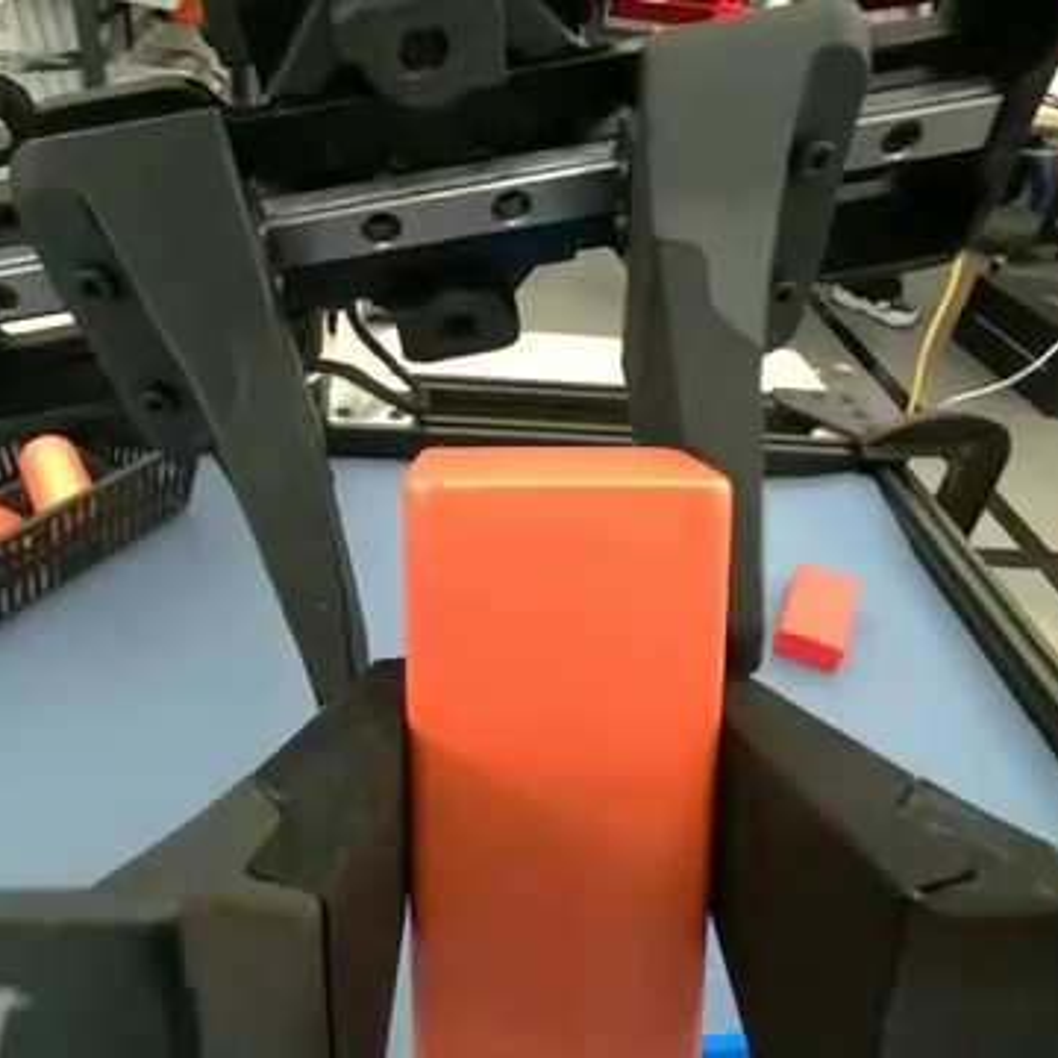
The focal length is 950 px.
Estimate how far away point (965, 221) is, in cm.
15.7
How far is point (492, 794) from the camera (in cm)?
8.5
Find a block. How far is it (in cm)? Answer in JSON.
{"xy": [565, 539], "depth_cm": 8.2}
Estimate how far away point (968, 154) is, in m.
0.150
